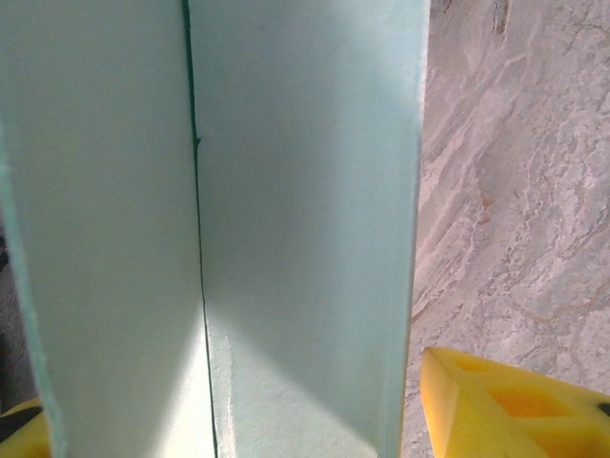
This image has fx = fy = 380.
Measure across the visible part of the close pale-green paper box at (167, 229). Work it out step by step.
Real size ≈ 5.5 cm
Endpoints: (7, 229), (414, 229)
Size in pixels = 414 - 7 = 407 px
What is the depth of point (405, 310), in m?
0.069
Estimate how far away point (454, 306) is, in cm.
16.9
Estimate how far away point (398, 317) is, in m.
0.070
